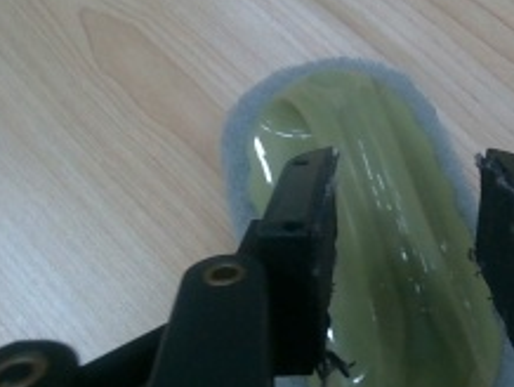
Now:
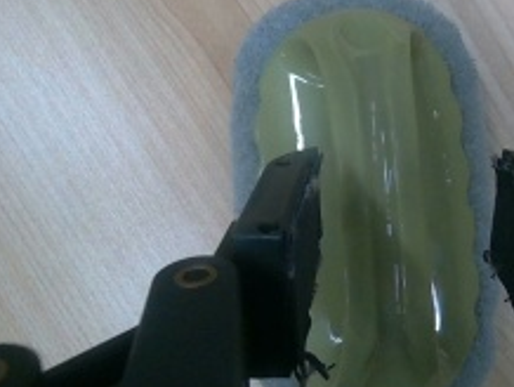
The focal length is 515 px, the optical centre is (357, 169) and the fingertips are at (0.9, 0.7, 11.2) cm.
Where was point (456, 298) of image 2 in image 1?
[472, 310]
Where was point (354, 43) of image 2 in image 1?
[330, 88]
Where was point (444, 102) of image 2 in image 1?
[415, 135]
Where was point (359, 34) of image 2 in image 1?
[331, 82]
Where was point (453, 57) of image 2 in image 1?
[411, 99]
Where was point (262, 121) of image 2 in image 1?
[255, 183]
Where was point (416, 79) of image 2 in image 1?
[388, 116]
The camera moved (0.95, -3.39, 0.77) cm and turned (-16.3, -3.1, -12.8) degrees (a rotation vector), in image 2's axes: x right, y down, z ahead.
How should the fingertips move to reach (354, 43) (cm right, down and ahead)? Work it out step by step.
In image 1: (330, 88)
Lens distortion: small
Without the rotation = (330, 88) rotated by (16.3, 3.1, 12.8) degrees = (394, -74)
Parallax in y = -74 - 43 = -117 px
Pixels from centre = -74 - 169 = -243 px
Depth = (focal length * move down - pixels from centre * move ahead) / parallax = (515 * (-3.39) - (-243) * 0.77) / (-117) = (-1745.85 - (-187.11)) / (-117) = -1558.74 / (-117) = 13.3 cm
Right of the camera = (x - centre x) * depth / focal length = (354 - 357) * 13.3 / 515 = -0.1 cm
Down from the camera = (y - centre y) * depth / focal length = (43 - 169) * 13.3 / 515 = -3.3 cm
From the fingertips = (right, down, depth) - fingertips = (-0.1, -3.3, 13.3) - (0.9, 0.7, 11.2) = (-1.0, -4.0, 2.1) cm
Between the fingers? no
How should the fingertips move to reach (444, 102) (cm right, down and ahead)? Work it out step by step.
In image 1: (415, 135)
Lens distortion: small
Without the rotation = (415, 135) rotated by (16.3, 3.1, 12.8) degrees = (471, 0)
Parallax in y = 0 - 102 = -102 px
Pixels from centre = 0 - 169 = -169 px
Depth = (focal length * move down - pixels from centre * move ahead) / parallax = (515 * (-3.39) - (-169) * 0.77) / (-102) = (-1745.85 - (-130.13)) / (-102) = -1615.72 / (-102) = 15.8 cm
Right of the camera = (x - centre x) * depth / focal length = (444 - 357) * 15.8 / 515 = 2.7 cm
Down from the camera = (y - centre y) * depth / focal length = (102 - 169) * 15.8 / 515 = -2.1 cm
From the fingertips = (right, down, depth) - fingertips = (2.7, -2.1, 15.8) - (0.9, 0.7, 11.2) = (1.8, -2.8, 4.6) cm
Between the fingers? no
